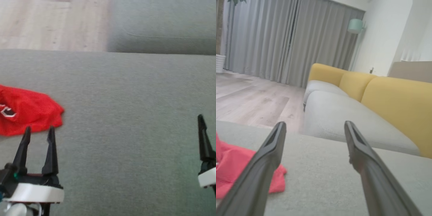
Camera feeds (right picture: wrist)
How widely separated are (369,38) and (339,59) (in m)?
0.978

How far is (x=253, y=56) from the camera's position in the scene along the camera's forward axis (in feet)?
11.136

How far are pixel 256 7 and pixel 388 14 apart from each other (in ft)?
8.977

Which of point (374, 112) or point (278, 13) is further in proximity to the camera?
point (278, 13)

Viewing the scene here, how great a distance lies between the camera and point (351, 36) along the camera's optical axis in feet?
11.752

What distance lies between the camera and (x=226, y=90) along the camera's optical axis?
185.9cm

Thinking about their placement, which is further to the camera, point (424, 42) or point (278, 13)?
point (278, 13)

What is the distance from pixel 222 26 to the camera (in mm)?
2631

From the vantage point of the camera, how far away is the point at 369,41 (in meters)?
2.807

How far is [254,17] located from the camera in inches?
126.04

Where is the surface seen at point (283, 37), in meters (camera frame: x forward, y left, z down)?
(3.384, 0.942, -1.622)

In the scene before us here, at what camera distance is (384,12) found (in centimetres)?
243.8

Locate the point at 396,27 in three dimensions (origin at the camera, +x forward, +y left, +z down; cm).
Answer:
(197.6, -93.4, -104.2)

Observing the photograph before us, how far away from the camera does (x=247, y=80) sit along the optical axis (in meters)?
2.853

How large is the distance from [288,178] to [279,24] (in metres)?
3.778

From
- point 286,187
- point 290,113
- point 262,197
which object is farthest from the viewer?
point 290,113

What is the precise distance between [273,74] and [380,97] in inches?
113.40

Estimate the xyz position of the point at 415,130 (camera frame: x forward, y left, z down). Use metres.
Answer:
(0.873, -0.528, 0.131)

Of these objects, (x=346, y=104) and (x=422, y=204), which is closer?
(x=422, y=204)

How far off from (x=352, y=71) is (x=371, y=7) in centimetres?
132.4

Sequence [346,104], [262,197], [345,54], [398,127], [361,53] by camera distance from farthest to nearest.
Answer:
[345,54] → [361,53] → [346,104] → [398,127] → [262,197]

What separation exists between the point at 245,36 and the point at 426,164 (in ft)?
12.975

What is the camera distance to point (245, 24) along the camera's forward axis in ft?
10.529
